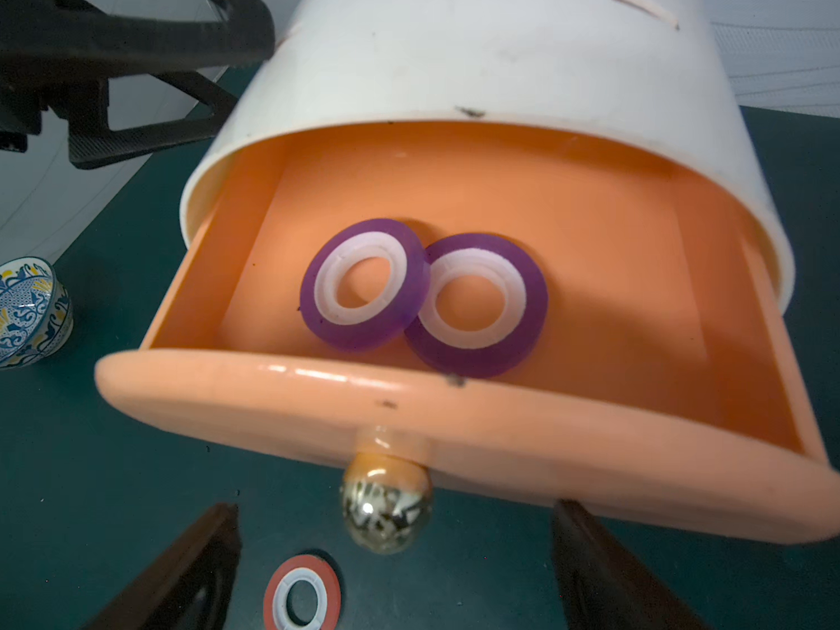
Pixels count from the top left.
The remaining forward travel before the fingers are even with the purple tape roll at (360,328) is 2.0 inches.
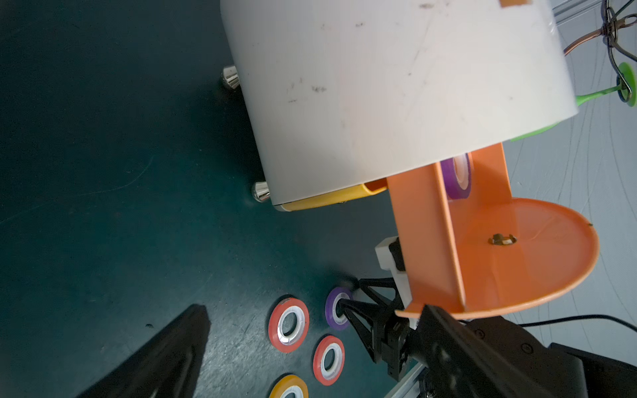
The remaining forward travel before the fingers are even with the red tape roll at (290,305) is 4.7 inches.
